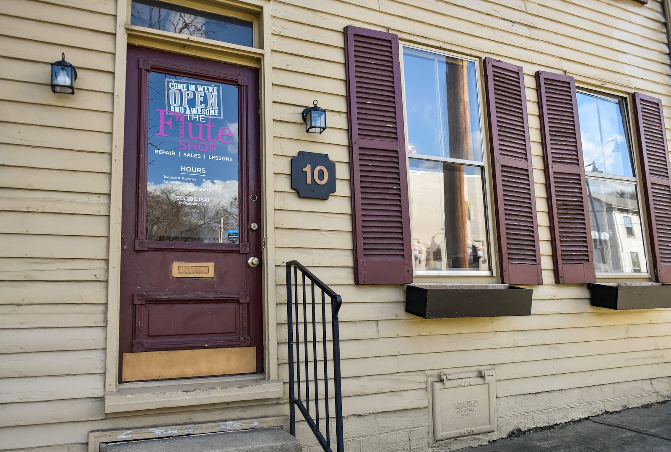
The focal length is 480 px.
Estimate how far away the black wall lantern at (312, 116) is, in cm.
304.9
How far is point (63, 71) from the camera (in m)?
2.52
